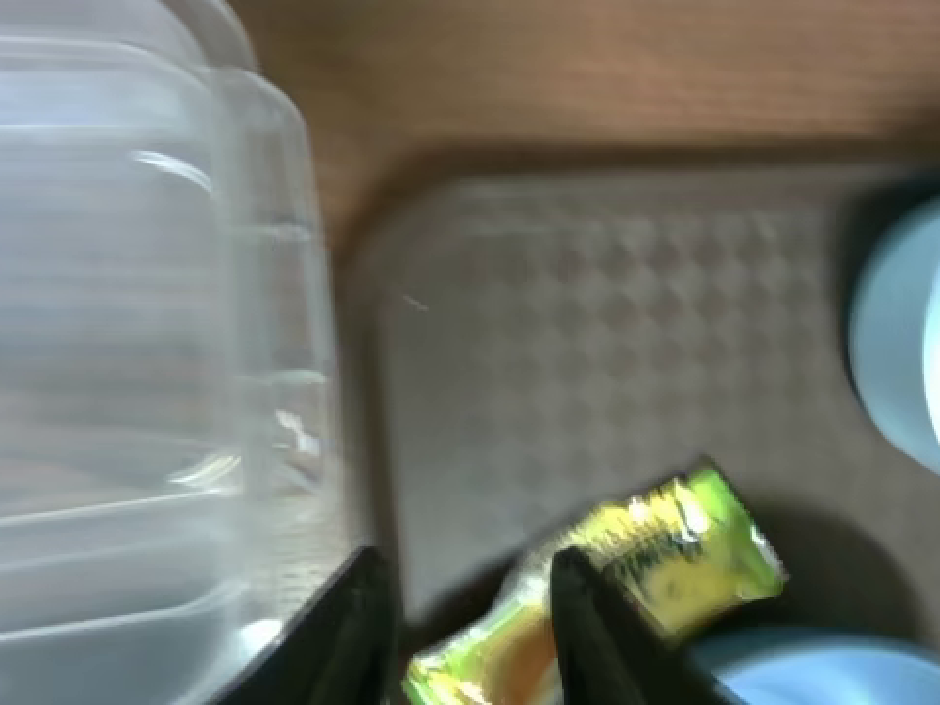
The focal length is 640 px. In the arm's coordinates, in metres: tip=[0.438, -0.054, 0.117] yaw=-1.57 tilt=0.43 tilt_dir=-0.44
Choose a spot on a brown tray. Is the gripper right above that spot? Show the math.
Brown tray: at (592, 316)
Going straight down, the gripper lands at: (390, 427)
Error right in the image ≈ 0.070 m
Error up in the image ≈ 0.038 m
Image right, in the arm's axes = (cos(yaw), sin(yaw)) = (cos(-1.57), sin(-1.57)) = (0.001, -1.000)
Image up, in the arm's axes = (-sin(yaw), cos(yaw)) = (1.000, 0.001)
Move = error right × image right + error up × image up = 0.070 × (0.001, -1.000) + 0.038 × (1.000, 0.001) = (0.038, -0.070) m
Target = tip + move = (0.438, -0.054) + (0.038, -0.070) = (0.476, -0.124) m
Length of the move = √(0.038² + (-0.070)²) = 0.080 m
Lined up (within 0.02 m)? 0.080 ≥ 0.02, so no
